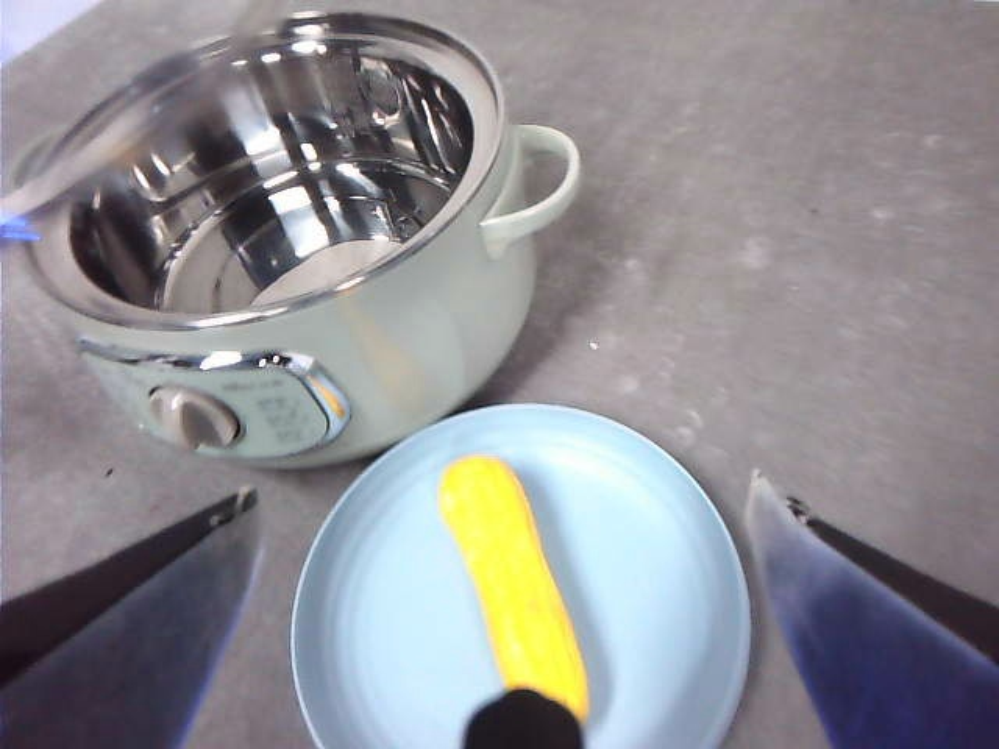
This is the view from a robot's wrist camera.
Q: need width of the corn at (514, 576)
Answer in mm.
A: 34
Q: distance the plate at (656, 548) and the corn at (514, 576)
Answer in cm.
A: 7.6
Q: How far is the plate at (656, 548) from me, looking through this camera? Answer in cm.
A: 33.5
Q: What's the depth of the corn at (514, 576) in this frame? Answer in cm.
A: 30.2
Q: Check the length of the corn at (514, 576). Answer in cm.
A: 11.2
